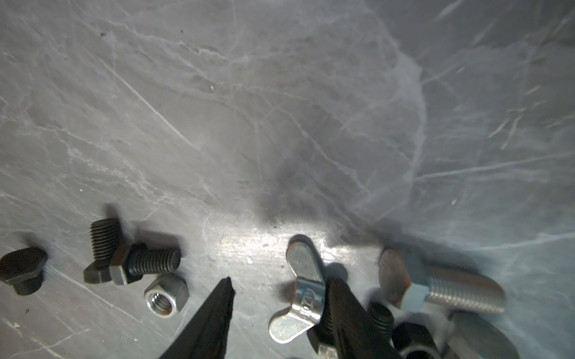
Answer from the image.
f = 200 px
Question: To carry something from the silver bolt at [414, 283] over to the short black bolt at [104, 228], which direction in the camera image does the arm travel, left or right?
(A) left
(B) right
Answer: A

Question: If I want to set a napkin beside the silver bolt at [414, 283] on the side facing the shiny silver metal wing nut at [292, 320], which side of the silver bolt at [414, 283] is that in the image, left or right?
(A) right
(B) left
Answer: B

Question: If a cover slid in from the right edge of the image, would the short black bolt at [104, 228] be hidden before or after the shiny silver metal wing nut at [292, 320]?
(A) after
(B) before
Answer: A

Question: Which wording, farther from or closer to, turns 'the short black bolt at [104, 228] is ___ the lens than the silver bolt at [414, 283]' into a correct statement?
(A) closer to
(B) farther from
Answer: B

